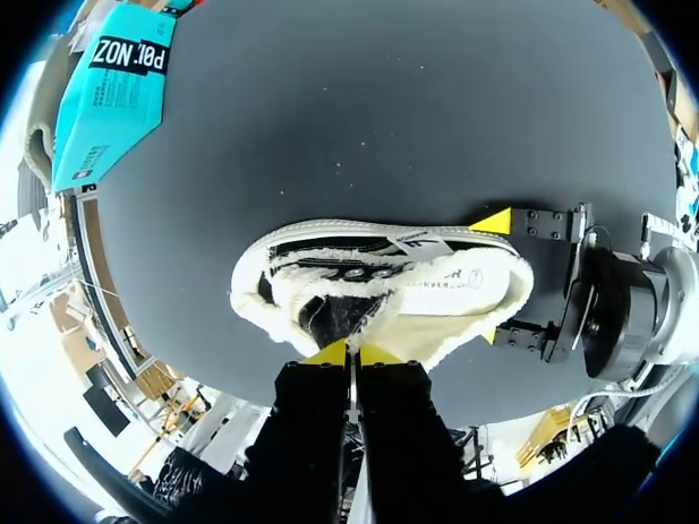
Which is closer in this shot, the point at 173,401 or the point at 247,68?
the point at 247,68

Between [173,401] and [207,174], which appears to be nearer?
[207,174]

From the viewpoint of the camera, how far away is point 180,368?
0.394m

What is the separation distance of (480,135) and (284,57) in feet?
0.654

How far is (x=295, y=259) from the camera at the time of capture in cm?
17.2

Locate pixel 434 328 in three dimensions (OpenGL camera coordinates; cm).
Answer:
(6.8, -5.4, -17.8)

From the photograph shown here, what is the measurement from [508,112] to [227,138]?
275mm

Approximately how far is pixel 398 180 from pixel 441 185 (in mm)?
36

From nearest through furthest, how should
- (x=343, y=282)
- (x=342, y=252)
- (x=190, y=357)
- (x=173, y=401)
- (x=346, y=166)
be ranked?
(x=343, y=282), (x=342, y=252), (x=346, y=166), (x=190, y=357), (x=173, y=401)

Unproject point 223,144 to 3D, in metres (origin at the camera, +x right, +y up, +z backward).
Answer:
(-0.136, 0.125, -0.208)

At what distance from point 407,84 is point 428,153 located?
0.065 meters

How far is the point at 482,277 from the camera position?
0.172 metres

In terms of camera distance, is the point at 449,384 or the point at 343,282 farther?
the point at 449,384

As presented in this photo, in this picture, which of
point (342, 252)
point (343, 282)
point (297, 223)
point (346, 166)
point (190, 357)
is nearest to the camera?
point (343, 282)

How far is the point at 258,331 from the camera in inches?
11.04

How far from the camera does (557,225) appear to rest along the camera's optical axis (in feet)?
0.401

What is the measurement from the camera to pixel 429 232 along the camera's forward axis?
17.3 cm

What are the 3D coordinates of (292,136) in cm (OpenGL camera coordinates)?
(-5.2, 11.4, -19.2)

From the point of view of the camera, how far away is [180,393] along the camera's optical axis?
7.075 feet

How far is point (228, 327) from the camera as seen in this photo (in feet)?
0.965

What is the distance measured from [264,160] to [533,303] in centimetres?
30.9

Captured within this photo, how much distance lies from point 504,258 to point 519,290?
36mm

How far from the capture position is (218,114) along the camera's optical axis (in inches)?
7.80
